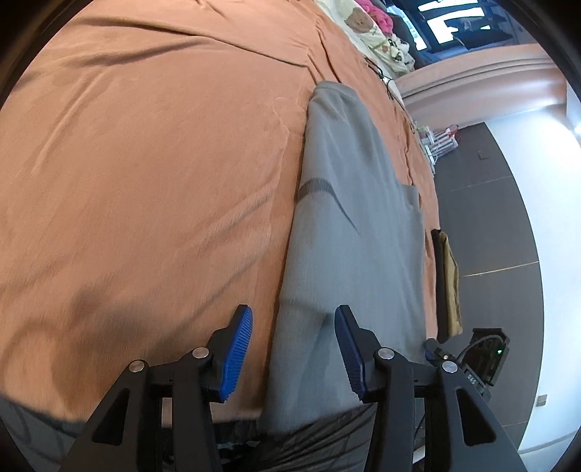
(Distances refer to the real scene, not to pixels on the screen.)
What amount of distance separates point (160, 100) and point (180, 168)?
50mm

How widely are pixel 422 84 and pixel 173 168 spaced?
5.871ft

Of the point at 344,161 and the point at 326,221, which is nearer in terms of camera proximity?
the point at 326,221

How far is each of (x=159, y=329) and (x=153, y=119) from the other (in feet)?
0.354

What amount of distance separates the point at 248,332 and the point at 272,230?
6.5 centimetres

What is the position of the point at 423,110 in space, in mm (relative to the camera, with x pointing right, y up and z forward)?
(1056, 1113, 1282)

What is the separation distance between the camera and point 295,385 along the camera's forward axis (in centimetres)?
11.0

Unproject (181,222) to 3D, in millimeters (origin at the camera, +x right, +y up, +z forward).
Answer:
(-54, 13, 98)

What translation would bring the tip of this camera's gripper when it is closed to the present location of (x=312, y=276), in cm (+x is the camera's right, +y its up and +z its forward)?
(1.3, 1.9, 0.3)

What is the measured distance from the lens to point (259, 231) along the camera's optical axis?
0.438 feet

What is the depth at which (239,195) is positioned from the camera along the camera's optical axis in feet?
0.417

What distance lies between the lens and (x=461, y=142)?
53.44 inches

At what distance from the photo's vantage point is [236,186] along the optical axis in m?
0.127

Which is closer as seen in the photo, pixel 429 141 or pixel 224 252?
pixel 224 252

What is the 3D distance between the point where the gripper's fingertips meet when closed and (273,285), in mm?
18

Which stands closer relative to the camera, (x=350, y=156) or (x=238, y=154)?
(x=238, y=154)

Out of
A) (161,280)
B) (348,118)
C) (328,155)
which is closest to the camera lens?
(161,280)

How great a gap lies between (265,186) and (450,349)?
1.706 m

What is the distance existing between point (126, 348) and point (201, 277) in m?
0.051

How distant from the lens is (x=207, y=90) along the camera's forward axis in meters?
0.118

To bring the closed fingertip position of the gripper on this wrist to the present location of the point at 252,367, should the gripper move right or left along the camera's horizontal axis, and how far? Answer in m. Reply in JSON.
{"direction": "left", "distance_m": 0.022}

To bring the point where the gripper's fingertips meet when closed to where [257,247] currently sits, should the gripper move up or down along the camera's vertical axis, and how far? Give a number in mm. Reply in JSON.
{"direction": "up", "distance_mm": 37}

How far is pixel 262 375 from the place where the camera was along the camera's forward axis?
0.115 metres

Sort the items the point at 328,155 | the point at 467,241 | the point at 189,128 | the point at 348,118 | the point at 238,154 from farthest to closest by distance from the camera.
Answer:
1. the point at 467,241
2. the point at 348,118
3. the point at 328,155
4. the point at 238,154
5. the point at 189,128

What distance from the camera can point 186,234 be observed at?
9.9 centimetres

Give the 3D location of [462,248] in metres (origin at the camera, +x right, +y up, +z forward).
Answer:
(1.248, 0.015, 1.281)

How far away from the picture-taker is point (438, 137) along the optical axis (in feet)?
4.524
